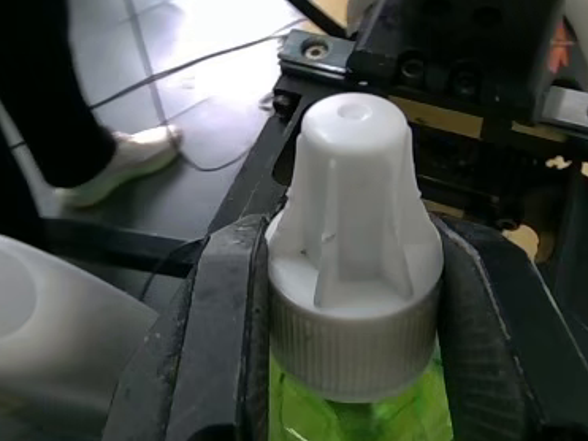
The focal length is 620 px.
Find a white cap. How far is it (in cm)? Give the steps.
Pixel: (354, 240)
Edge pixels: (348, 94), (361, 401)
Apparent size = sqrt((361 - 348)^2 + (401 - 94)^2) = 307 px
Physical size ≈ 4.4 cm
Distance = focal length * physical size / apparent size = 620 * 4.4 / 307 = 8.9 cm
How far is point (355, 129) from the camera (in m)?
0.080
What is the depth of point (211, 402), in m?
0.061
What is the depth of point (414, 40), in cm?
12.4
